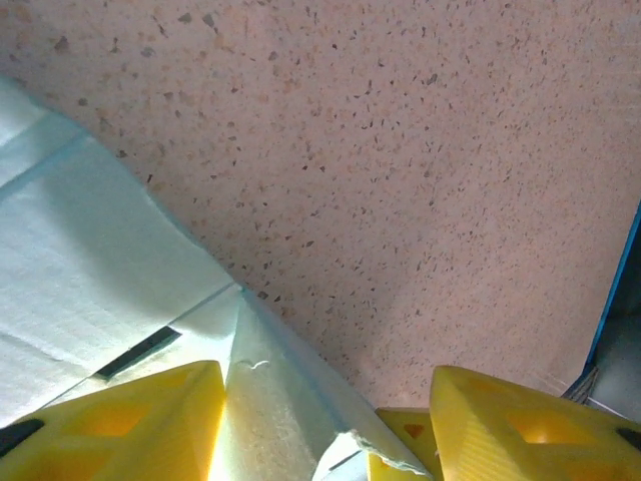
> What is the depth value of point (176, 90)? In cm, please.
Approximately 11.2 cm
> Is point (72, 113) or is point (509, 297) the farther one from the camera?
Point (509, 297)
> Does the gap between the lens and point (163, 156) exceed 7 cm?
Yes
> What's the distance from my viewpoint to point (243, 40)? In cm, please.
Approximately 11.9 cm
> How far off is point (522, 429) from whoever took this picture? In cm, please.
Approximately 7.0 cm
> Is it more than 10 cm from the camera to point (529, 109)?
Yes
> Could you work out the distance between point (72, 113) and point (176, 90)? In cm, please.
Approximately 2.8 cm
